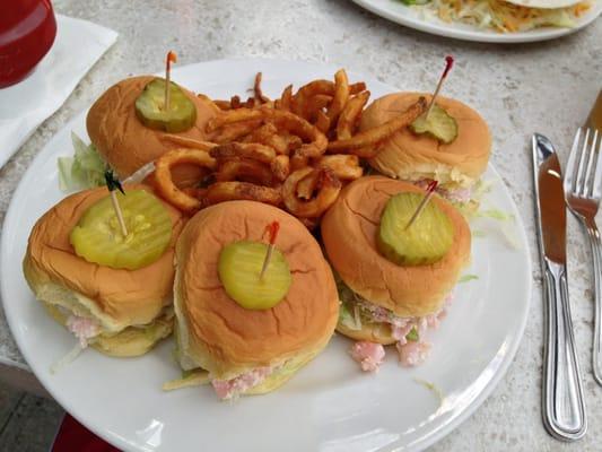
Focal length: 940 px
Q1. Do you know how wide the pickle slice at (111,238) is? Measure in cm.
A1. Roughly 5.1 cm

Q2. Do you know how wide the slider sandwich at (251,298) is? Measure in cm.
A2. Roughly 7.9 cm

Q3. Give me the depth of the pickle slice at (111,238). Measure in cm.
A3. Roughly 46.8 cm

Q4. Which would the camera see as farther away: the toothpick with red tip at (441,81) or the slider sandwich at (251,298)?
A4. The toothpick with red tip

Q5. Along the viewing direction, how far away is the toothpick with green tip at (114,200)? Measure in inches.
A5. Roughly 17.8 in

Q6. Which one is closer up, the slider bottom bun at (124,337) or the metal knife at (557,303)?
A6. The slider bottom bun

